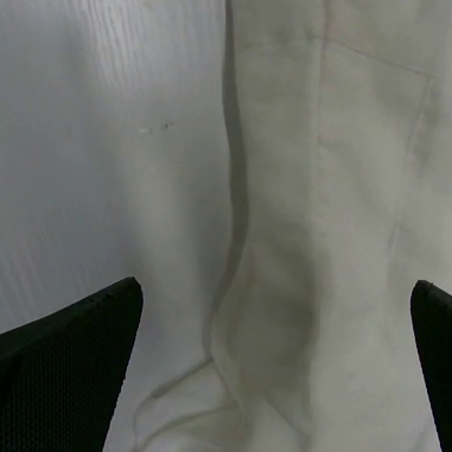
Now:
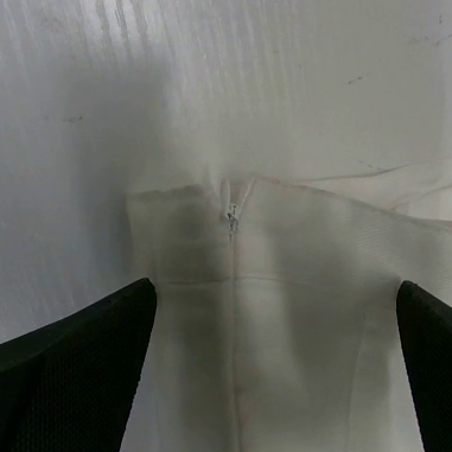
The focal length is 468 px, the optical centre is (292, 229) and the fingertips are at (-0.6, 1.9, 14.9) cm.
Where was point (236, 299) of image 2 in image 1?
[324, 59]
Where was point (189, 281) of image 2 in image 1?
[284, 39]
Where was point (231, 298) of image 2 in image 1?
[320, 56]
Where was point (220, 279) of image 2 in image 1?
[313, 36]
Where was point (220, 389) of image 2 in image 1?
[305, 138]
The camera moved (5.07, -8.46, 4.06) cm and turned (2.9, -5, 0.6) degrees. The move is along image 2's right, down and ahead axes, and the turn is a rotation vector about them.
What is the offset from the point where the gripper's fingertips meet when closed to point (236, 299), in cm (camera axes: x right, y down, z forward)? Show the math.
In image 1: (324, 59)
Lens distortion: small
Without the rotation = (324, 59) rotated by (-2.9, 5, -0.6) degrees = (363, 83)
Shift in y = 83 - 299 = -216 px
Pixels from centre = 83 - 229 = -146 px
Depth = (focal length * move down - pixels from centre * move ahead) / shift = (468 * (-8.46) - (-146) * 4.06) / (-216) = (-3959.28 - (-592.76)) / (-216) = -3366.52 / (-216) = 15.6 cm
Right of the camera = (x - centre x) * depth / focal length = (236 - 292) * 15.6 / 468 = -1.9 cm
Down from the camera = (y - centre y) * depth / focal length = (299 - 229) * 15.6 / 468 = 2.3 cm
From the fingertips = (right, down, depth) - fingertips = (-1.9, 2.3, 15.6) - (-0.6, 1.9, 14.9) = (-1.3, 0.4, 0.7) cm
Is that point where the fingertips would close? yes
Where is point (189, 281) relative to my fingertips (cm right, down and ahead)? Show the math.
In image 1: (284, 39)
Lens distortion: small
Without the rotation = (284, 39) rotated by (-2.9, 5, -0.6) degrees = (323, 66)
Shift in y = 66 - 281 = -215 px
Pixels from centre = 66 - 229 = -163 px
Depth = (focal length * move down - pixels from centre * move ahead) / shift = (468 * (-8.46) - (-163) * 4.06) / (-215) = (-3959.28 - (-661.78)) / (-215) = -3297.5 / (-215) = 15.3 cm
Right of the camera = (x - centre x) * depth / focal length = (189 - 292) * 15.3 / 468 = -3.4 cm
Down from the camera = (y - centre y) * depth / focal length = (281 - 229) * 15.3 / 468 = 1.7 cm
From the fingertips = (right, down, depth) - fingertips = (-3.4, 1.7, 15.3) - (-0.6, 1.9, 14.9) = (-2.8, -0.2, 0.4) cm
Is that point where the fingertips would close? maybe
